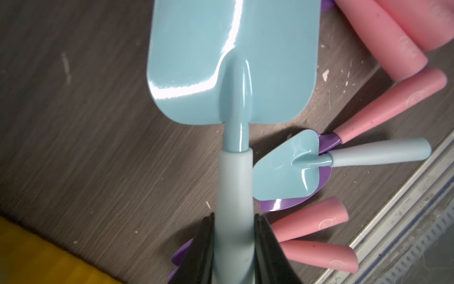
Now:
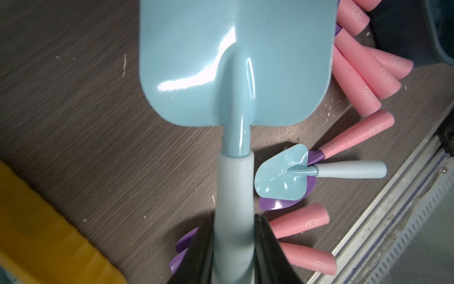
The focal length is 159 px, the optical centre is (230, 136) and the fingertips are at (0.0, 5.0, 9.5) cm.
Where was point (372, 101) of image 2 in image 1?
[413, 58]
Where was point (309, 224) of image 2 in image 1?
[323, 224]
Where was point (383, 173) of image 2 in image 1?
[426, 154]
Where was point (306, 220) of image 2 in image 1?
[319, 220]
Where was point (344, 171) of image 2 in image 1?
[368, 156]
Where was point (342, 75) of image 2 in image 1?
[365, 24]
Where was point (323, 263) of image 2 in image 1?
[341, 262]
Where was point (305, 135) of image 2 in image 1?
[315, 116]
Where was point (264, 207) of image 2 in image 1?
[265, 210]
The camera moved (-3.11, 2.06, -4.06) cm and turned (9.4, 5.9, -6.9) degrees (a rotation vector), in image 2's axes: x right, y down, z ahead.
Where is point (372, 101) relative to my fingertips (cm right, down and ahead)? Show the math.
In image 1: (413, 58)
Lens distortion: small
With the camera's turn undone = (413, 58) rotated by (-9.4, -5.9, 6.9) degrees = (377, 112)
Disparity in y = 112 - 101 = 11 px
Pixels from centre = 112 - 136 = -24 px
Depth = (focal length · move down - pixels from centre · move ahead) / disparity = (159 · 2.06 - (-24) · (-4.06)) / 11 = (327.54 - 97.44) / 11 = 230.1 / 11 = 20.9 cm
Right of the camera ≈ 18.6 cm
Down from the camera ≈ -4.3 cm
Offset = (right, down, depth) - fingertips = (18.6, -4.3, 20.9) - (0.0, 5.0, 9.5) = (18.6, -9.3, 11.4) cm
Would the fingertips close on that exact spot? no
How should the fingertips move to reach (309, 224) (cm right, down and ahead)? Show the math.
In image 1: (323, 224)
Lens distortion: small
With the camera's turn undone = (323, 224) rotated by (-9.4, -5.9, 6.9) degrees = (298, 267)
Disparity in y = 267 - 224 = 43 px
Pixels from centre = 267 - 136 = 131 px
Depth = (focal length · move down - pixels from centre · move ahead) / disparity = (159 · 2.06 - 131 · (-4.06)) / 43 = (327.54 - (-531.86)) / 43 = 859.4 / 43 = 20.0 cm
Right of the camera ≈ 9.9 cm
Down from the camera ≈ 10.4 cm
Offset = (right, down, depth) - fingertips = (9.9, 10.4, 20.0) - (0.0, 5.0, 9.5) = (9.9, 5.4, 10.5) cm
Would the fingertips close on that exact spot? no
